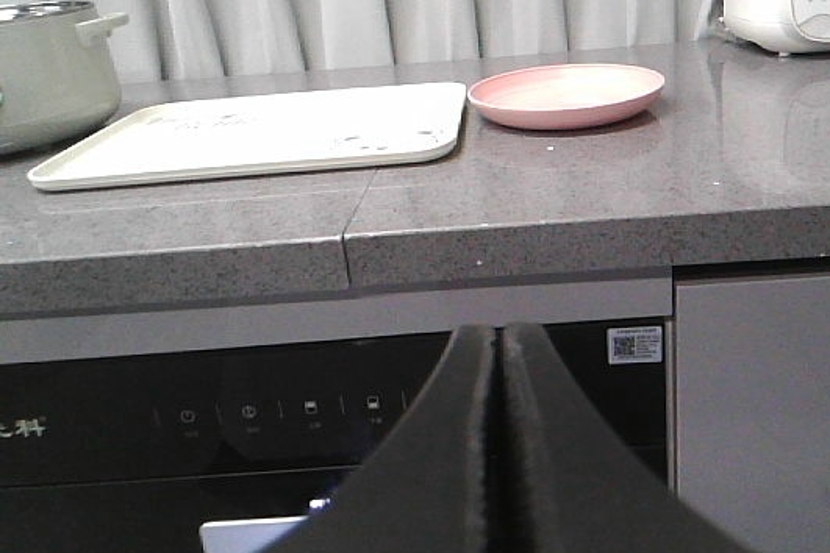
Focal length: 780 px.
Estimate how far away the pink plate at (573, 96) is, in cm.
78.8
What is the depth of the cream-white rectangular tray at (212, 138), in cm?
73.5
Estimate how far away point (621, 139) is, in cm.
68.9
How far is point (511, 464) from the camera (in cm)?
9.8
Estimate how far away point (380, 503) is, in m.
0.071
